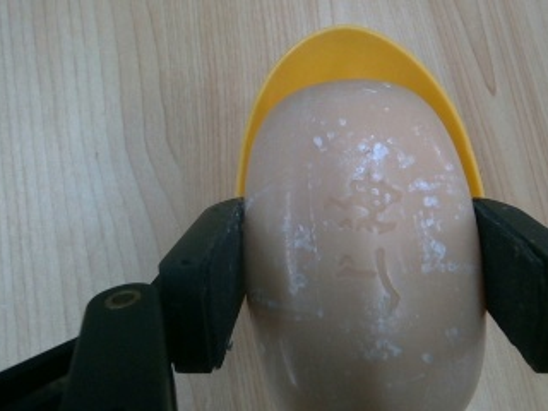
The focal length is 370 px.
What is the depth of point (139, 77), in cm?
17.2
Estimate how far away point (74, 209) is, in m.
0.160
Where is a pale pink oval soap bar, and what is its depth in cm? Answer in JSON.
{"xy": [363, 276], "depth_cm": 7.3}
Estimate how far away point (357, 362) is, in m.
0.072
